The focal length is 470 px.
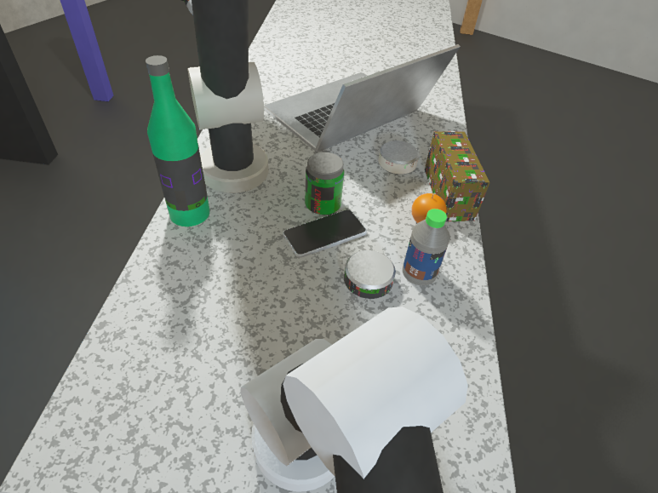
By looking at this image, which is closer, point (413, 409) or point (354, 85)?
point (413, 409)

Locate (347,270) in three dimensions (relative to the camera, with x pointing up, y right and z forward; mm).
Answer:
(-39, 31, 773)

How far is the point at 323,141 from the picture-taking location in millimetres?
1019

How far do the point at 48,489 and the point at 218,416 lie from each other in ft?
0.688

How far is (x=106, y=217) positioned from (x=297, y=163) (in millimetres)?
1275

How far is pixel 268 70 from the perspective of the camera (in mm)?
1302

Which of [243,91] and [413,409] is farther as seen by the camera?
[243,91]

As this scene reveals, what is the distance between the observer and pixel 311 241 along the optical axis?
0.850m

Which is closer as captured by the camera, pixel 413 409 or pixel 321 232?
pixel 413 409

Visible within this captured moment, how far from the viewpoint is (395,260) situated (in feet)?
2.755

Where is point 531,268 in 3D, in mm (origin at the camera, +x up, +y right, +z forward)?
(-89, 818, 1893)

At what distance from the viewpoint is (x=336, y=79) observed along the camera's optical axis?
1287mm

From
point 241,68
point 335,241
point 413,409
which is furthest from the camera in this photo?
point 335,241

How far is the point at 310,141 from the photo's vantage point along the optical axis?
1.057 metres

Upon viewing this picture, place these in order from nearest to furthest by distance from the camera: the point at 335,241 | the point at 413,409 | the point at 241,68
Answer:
1. the point at 413,409
2. the point at 241,68
3. the point at 335,241

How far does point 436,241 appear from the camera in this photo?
2.404ft

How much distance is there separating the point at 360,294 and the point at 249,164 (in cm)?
37.0

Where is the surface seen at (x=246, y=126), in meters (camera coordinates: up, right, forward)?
(0.227, -0.156, 0.882)

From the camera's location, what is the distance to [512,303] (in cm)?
176.6

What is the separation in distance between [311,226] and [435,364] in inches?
22.41

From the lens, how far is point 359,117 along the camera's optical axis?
102.1 cm

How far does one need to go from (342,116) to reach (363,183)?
0.145m

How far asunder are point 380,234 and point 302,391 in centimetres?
58.3
